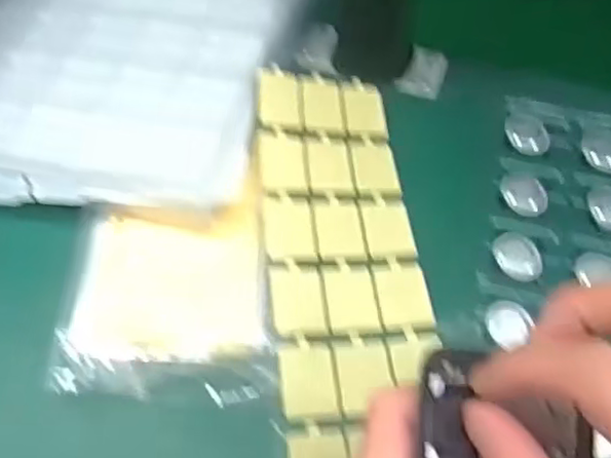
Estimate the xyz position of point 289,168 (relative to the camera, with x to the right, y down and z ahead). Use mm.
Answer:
(-10, -35, 383)

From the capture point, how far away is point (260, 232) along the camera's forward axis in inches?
14.35

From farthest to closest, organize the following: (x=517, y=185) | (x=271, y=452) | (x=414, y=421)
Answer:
(x=517, y=185) → (x=271, y=452) → (x=414, y=421)

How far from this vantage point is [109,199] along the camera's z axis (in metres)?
0.370

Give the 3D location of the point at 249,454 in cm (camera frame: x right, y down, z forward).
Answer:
(-2.7, 10.7, 32.0)

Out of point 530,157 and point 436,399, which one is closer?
point 436,399

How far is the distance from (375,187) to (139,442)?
191mm

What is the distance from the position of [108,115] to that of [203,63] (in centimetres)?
6.9

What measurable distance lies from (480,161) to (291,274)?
0.142 metres

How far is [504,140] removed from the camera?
414 millimetres

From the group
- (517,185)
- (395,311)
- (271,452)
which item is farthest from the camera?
(517,185)

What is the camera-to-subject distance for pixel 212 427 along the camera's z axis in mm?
329

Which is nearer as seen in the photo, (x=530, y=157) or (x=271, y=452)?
(x=271, y=452)

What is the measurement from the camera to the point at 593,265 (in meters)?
0.365

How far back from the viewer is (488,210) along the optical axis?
1.260 feet

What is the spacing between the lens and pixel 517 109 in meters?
0.418

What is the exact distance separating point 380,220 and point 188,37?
17.5 centimetres

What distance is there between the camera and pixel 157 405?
333 mm

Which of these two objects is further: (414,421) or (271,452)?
(271,452)

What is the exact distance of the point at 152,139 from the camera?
0.384 m

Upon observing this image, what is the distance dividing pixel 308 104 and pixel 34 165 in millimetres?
168

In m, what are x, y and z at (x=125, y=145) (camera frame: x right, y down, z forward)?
(-0.107, -0.050, 0.382)

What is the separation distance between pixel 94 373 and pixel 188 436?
0.056 metres
